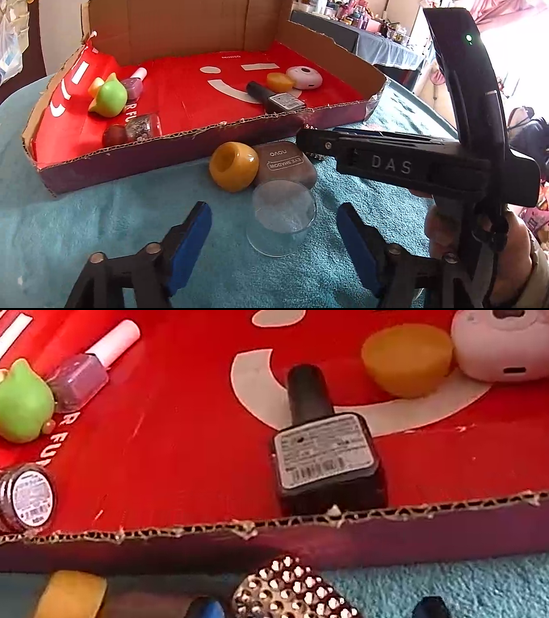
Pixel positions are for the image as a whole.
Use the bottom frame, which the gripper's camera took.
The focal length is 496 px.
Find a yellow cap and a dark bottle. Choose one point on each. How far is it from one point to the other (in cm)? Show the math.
Yellow cap: at (406, 360), depth ≈ 18.8 cm
Dark bottle: at (325, 453), depth ≈ 15.5 cm
Difference across the image ≈ 5.1 cm
Depth difference = 18.8 − 15.5 = 3.3 cm
Straight-line distance = √(difference across the image² + depth difference²) = √(5.1² + 3.3²) = 6.1 cm
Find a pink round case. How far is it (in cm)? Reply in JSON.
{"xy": [511, 337], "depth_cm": 17.4}
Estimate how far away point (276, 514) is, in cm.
16.9
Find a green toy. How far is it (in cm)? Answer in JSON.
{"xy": [16, 404], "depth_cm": 23.3}
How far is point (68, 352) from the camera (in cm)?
30.9
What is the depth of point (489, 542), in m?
0.126
